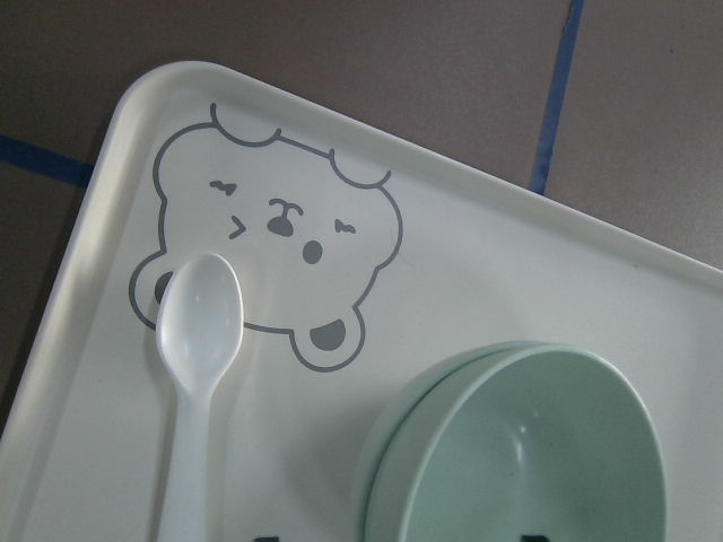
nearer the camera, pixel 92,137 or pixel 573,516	Pixel 92,137.
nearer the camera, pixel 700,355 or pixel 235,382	Pixel 235,382.
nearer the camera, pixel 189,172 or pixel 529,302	Pixel 189,172.
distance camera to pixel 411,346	24.9 centimetres.
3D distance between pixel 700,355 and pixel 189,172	30.2 centimetres.
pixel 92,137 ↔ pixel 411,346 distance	16.4 centimetres.
